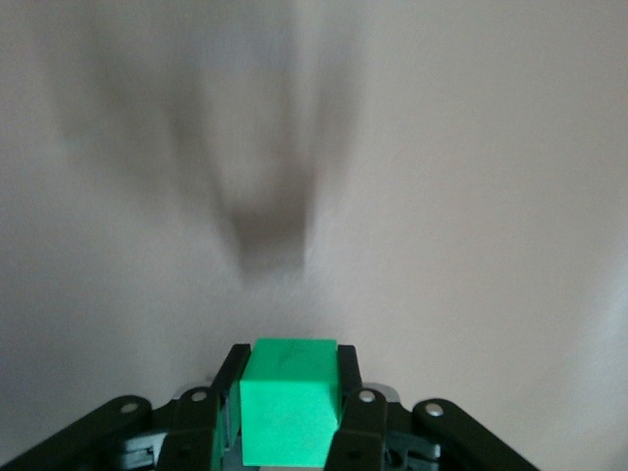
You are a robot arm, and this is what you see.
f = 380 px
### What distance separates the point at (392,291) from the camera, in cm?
~23.0 centimeters

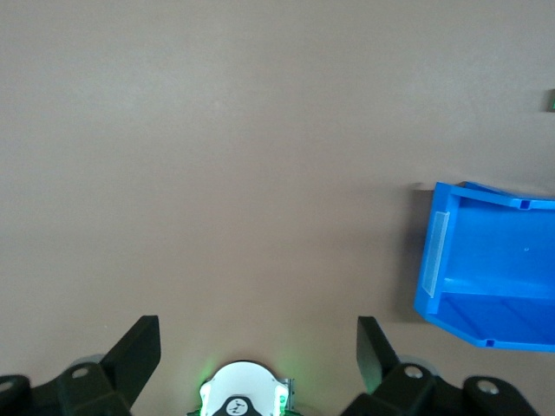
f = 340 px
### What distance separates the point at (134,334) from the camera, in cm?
~13.0 centimeters

